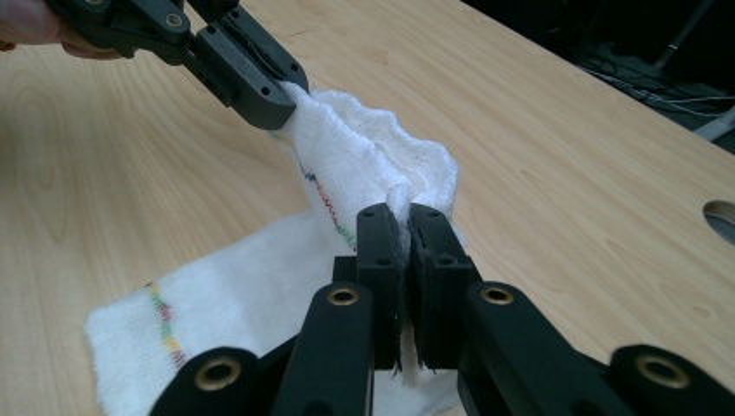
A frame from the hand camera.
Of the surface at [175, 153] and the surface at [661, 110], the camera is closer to the surface at [175, 153].
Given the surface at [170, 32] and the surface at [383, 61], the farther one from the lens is the surface at [383, 61].
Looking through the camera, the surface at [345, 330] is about 5.7 cm away.
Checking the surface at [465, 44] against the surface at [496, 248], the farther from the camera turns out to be the surface at [465, 44].
